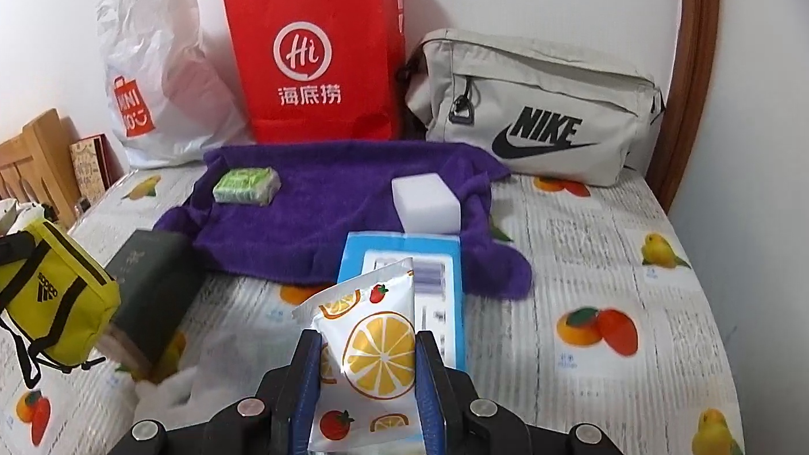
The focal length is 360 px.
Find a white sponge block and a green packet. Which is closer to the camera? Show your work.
White sponge block: pixel (428, 205), depth ≈ 31.3 cm
Green packet: pixel (239, 185), depth ≈ 40.4 cm
Comparison: 31.3 < 40.4
Closer: white sponge block
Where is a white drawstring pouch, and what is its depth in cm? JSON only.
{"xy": [173, 107], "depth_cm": 42.8}
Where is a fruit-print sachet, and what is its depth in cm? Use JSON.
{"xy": [364, 317], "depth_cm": 11.7}
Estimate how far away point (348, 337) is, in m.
0.12
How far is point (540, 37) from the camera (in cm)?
42.9
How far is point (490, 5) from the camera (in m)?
0.42
